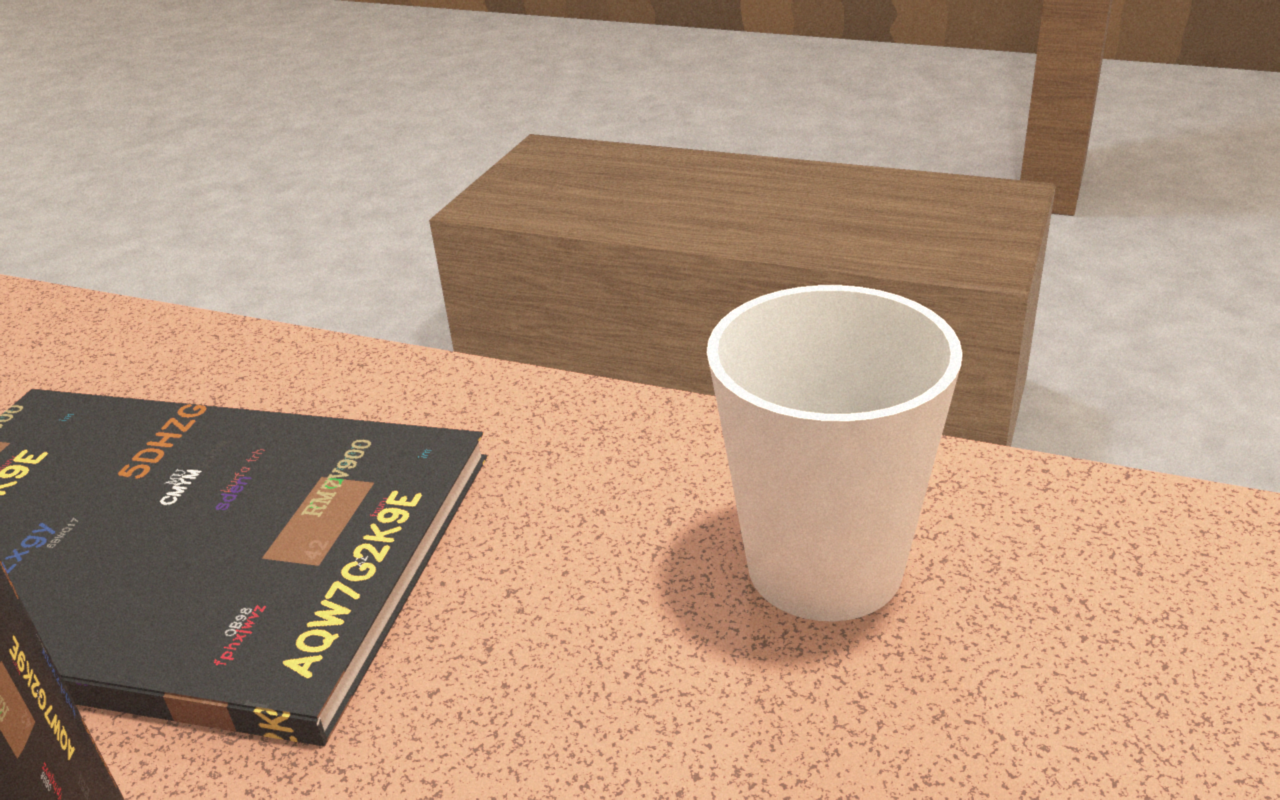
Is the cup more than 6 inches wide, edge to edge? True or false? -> False.
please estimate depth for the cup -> 12.3 inches.
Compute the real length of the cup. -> 4.0 inches.
